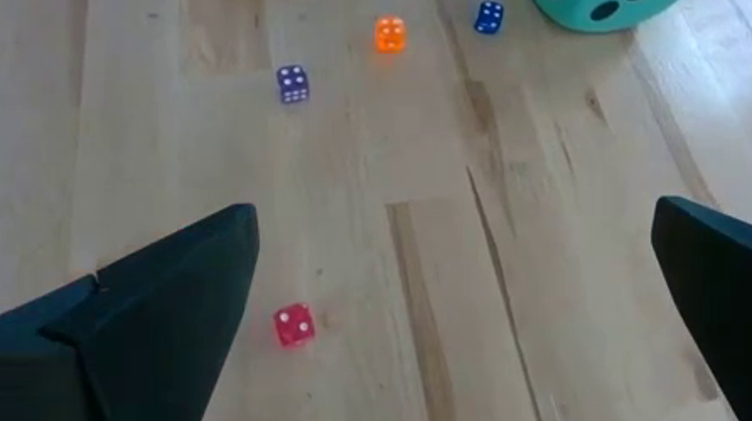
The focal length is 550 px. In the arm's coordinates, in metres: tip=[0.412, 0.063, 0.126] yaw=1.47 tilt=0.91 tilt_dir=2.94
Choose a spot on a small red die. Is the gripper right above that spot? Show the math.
Small red die: pixel (294, 324)
Spot straight below the gripper: (399, 352)
Offset right in the image: about -0.042 m
Offset up in the image: about 0.007 m
Image right, in the arm's axes = (cos(yaw), sin(yaw)) = (cos(1.47), sin(1.47)) = (0.101, 0.995)
Image up, in the arm's axes = (-sin(yaw), cos(yaw)) = (-0.995, 0.101)
Move = offset right * image right + offset up * image up = -0.042 * (0.101, 0.995) + 0.007 * (-0.995, 0.101) = (-0.011, -0.041) m
Target = tip + move = (0.412, 0.063) + (-0.011, -0.041) = (0.401, 0.022) m
Distance to move = sqrt((-0.011)^2 + (-0.041)^2) = 0.042 m
Lined up (within 0.02 m)? 0.042 >= 0.02, so no
